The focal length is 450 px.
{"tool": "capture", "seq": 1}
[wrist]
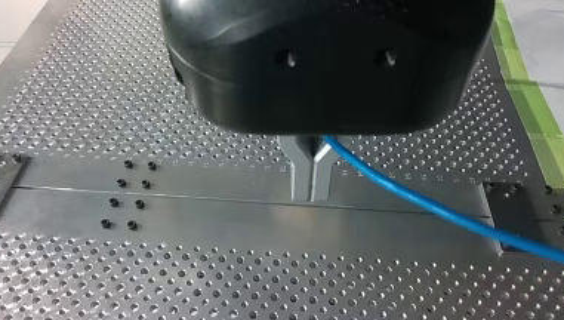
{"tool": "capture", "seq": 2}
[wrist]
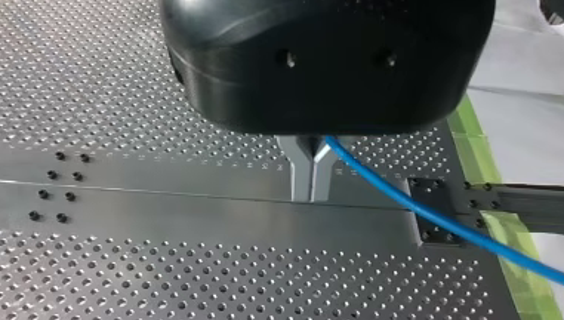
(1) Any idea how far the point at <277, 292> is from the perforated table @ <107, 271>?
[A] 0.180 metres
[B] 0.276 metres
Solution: A
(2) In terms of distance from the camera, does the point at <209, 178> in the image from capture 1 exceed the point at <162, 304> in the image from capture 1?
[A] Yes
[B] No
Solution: A
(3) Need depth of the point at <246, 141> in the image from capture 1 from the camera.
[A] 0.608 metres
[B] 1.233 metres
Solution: A
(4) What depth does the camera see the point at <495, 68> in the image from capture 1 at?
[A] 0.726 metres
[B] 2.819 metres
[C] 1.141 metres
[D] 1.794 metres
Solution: A
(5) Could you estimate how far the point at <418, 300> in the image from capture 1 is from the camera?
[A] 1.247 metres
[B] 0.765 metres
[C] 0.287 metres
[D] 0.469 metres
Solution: D
